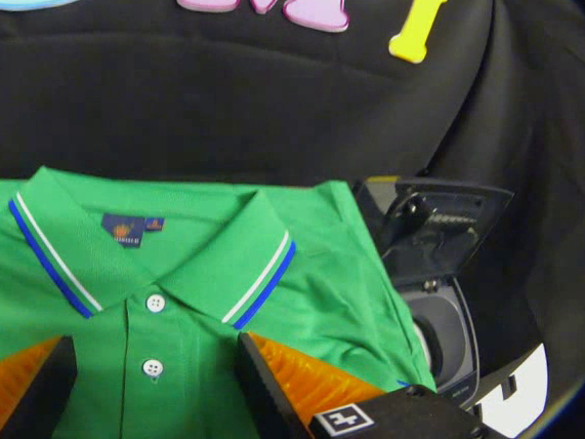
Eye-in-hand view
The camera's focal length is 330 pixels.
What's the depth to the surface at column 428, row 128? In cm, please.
About 98.7 centimetres
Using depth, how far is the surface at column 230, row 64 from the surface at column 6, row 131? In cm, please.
About 48.1 centimetres
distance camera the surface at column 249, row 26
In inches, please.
About 20.6 inches
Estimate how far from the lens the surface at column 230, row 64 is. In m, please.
About 0.570 metres
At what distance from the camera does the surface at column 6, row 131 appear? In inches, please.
About 17.3 inches
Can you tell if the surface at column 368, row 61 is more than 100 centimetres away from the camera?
No
